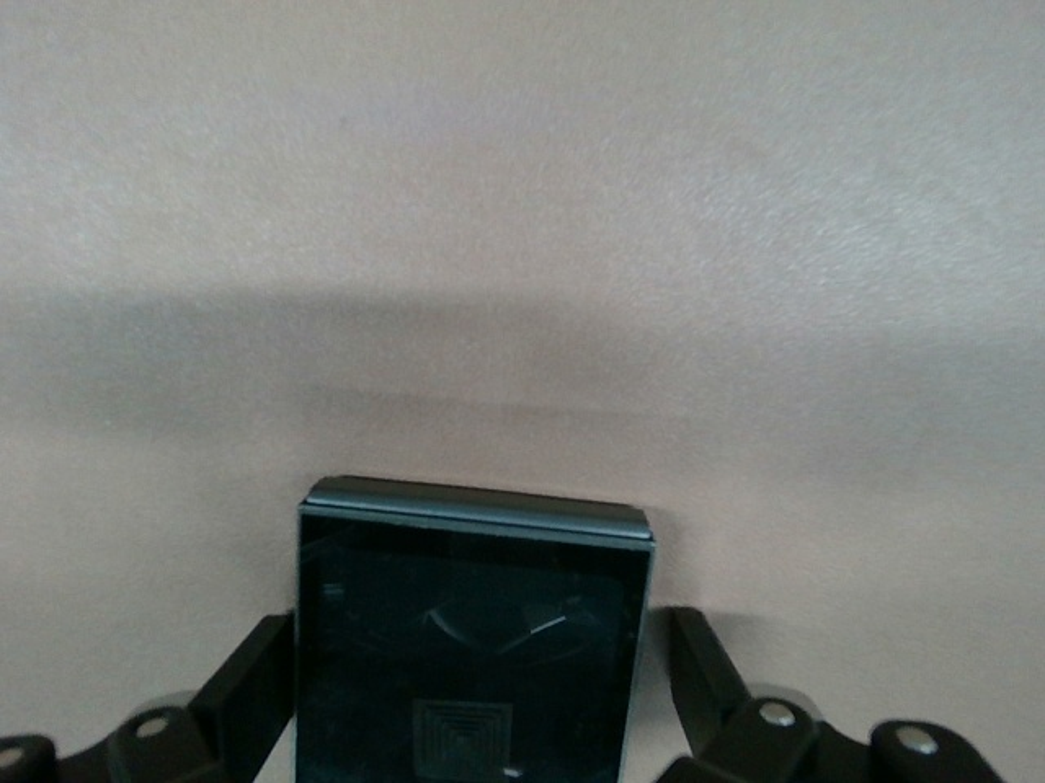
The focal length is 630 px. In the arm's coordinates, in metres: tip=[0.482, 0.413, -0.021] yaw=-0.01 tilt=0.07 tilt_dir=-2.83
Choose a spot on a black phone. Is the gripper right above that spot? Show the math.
Black phone: pixel (469, 643)
Where the gripper would land: (484, 623)
Gap right in the picture: about 0.001 m
Gap up in the picture: about 0.013 m (measured parallel to the ground, though from here the point appears below the landing spot)
Picture right, in the arm's axes = (cos(yaw), sin(yaw)) = (cos(-0.01), sin(-0.01)) = (1.000, -0.010)
Picture up, in the arm's axes = (-sin(yaw), cos(yaw)) = (0.010, 1.000)
Move = gap right * picture right + gap up * picture up = 0.001 * (1.000, -0.010) + 0.013 * (0.010, 1.000) = (0.001, 0.013) m
Target = tip + move = (0.482, 0.413) + (0.001, 0.013) = (0.483, 0.426) m
Distance to move = sqrt(0.001^2 + 0.013^2) = 0.013 m
Lined up (within 0.02 m)? 0.013 < 0.02, so yes
